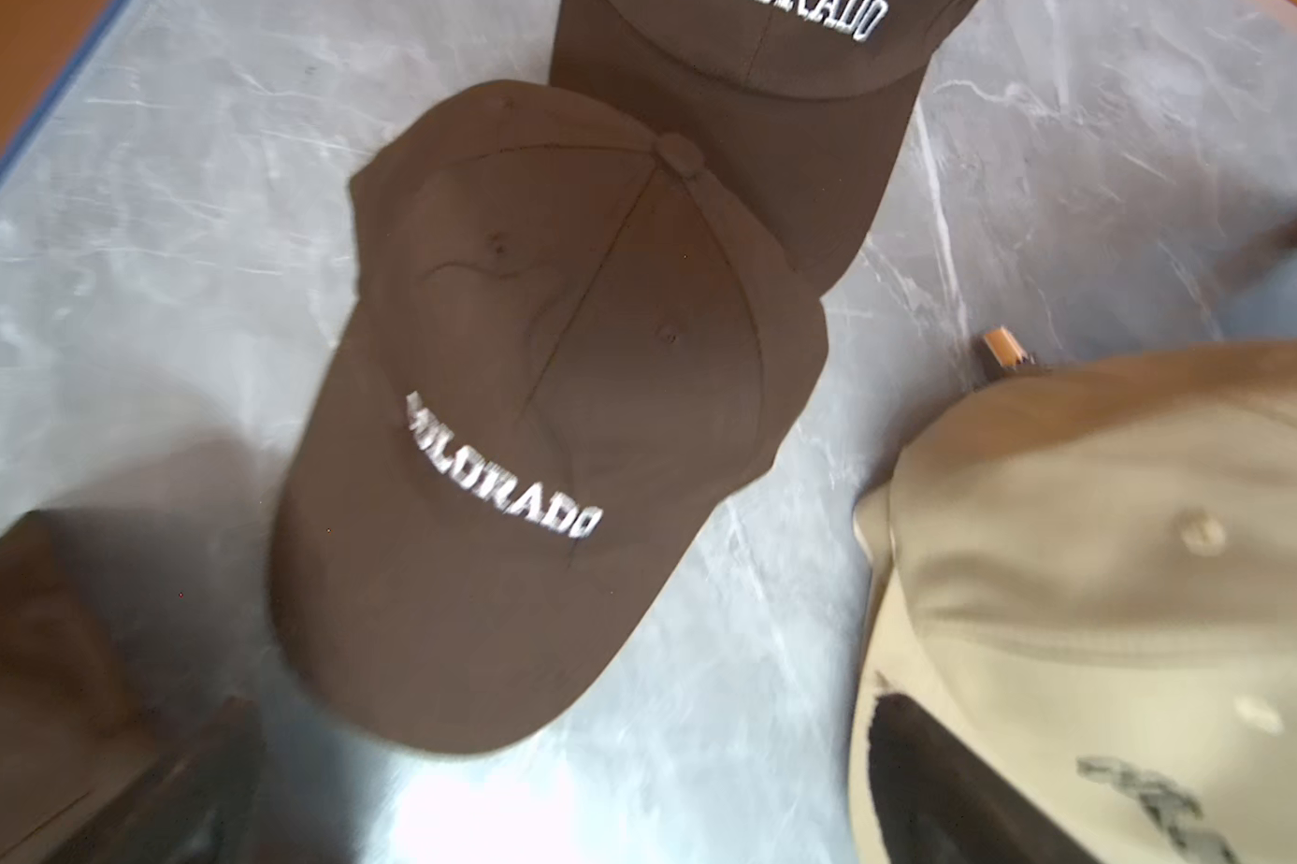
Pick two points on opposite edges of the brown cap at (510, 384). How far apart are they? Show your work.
Actual span ≈ 22.4 cm
Edge pixels: (288, 655), (700, 154)
Span in the image = sqrt((700 - 288)^2 + (655 - 154)^2) = 649 px
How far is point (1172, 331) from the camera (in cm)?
29.0
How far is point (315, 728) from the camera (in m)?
0.263
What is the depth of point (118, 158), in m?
0.280
